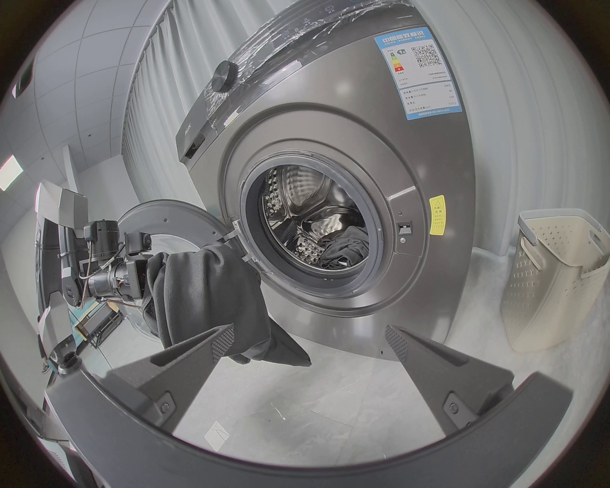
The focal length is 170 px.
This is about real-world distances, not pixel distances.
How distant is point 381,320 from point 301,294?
211 mm

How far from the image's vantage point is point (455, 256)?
0.19m

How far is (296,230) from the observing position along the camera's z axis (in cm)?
68.7

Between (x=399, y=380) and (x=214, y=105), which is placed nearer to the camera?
(x=214, y=105)

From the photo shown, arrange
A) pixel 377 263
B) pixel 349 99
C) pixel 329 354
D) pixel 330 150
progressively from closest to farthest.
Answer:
pixel 349 99, pixel 330 150, pixel 377 263, pixel 329 354

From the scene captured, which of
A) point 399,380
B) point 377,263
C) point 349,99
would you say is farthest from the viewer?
point 399,380

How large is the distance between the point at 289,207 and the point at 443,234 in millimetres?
570

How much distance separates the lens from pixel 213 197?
0.40 metres

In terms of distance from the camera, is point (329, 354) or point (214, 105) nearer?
point (214, 105)

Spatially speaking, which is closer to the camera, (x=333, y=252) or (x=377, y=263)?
(x=377, y=263)

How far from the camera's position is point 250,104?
8.17 inches

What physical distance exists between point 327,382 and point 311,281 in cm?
35.9

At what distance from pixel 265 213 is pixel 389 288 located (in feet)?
1.14

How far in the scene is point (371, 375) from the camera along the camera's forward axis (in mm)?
407

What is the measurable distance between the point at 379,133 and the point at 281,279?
1.291 ft

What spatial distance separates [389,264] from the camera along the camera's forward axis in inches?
10.10

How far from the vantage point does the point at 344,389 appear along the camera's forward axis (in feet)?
1.30

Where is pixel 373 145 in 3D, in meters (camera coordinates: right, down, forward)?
(0.085, -0.122, 0.178)

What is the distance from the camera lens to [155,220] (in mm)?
314

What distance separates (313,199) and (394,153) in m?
0.43

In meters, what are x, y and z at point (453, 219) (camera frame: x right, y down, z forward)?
(0.190, -0.032, 0.166)

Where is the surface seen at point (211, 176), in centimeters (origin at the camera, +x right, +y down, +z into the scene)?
(-22.8, -16.3, 35.3)

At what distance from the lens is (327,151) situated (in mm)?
213
